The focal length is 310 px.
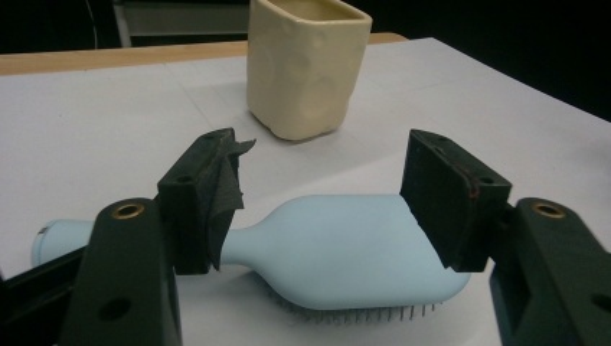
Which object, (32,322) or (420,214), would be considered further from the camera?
(420,214)

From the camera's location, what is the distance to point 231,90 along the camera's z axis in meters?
0.348

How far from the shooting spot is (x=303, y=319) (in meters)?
0.171

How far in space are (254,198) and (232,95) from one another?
0.499 feet

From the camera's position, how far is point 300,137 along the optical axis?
11.25 inches

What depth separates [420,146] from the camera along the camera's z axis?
0.102 meters

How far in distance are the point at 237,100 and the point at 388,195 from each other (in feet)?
0.675

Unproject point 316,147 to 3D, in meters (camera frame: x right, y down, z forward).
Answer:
(0.010, -0.024, 0.293)

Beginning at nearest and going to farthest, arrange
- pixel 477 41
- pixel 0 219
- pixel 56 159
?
pixel 0 219
pixel 56 159
pixel 477 41

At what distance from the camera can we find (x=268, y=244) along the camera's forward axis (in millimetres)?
163

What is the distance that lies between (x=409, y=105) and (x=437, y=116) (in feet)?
0.115

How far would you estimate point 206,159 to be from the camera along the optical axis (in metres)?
0.088

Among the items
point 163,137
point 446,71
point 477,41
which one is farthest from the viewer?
point 477,41

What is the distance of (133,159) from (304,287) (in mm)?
174

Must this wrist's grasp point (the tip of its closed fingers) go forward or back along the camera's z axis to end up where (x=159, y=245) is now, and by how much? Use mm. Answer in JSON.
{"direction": "back", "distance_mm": 45}

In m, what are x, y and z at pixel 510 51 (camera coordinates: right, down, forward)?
(0.493, -0.294, 0.746)

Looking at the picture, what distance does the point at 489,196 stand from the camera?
0.077 meters

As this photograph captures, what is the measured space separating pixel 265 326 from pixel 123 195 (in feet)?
0.435

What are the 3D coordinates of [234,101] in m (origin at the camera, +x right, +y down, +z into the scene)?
(-0.075, -0.076, 0.329)

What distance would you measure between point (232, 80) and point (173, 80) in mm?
64

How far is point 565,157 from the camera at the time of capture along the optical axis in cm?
36.0

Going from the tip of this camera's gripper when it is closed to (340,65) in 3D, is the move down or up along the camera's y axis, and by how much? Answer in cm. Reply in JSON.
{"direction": "up", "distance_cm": 8.3}

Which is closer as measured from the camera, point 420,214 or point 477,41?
point 420,214

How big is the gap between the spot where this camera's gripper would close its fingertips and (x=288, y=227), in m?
0.073

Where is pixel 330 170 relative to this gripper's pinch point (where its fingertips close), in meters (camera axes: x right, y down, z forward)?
(0.017, 0.002, 0.163)

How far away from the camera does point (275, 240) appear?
6.49 inches
